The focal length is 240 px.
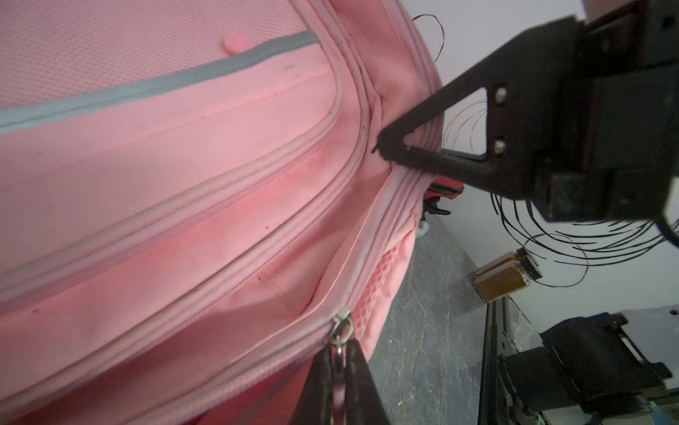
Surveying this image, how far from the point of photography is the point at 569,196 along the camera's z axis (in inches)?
3.46

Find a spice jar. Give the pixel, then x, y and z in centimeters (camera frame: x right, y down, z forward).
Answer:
(506, 280), at (31.1, 11.3, 43.5)

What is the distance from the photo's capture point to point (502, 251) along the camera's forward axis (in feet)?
1.818

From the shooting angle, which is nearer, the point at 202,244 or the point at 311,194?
the point at 202,244

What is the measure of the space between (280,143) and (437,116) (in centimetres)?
8.9

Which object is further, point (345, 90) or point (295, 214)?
point (345, 90)

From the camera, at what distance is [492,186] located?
113 mm

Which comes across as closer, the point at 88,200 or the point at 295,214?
the point at 88,200

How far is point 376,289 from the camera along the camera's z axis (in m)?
0.115

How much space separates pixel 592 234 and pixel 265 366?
662mm

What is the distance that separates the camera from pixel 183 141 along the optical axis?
9.8 centimetres

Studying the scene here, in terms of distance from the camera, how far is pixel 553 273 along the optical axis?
514 millimetres

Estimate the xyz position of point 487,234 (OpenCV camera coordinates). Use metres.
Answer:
(0.357, 0.046, 0.566)

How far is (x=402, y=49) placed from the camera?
149mm

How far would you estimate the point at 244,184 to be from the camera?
106 millimetres

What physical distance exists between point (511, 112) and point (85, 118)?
0.542 ft

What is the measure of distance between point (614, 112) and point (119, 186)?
6.48 inches

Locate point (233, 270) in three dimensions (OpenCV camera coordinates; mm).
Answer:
(-43, 21, 97)
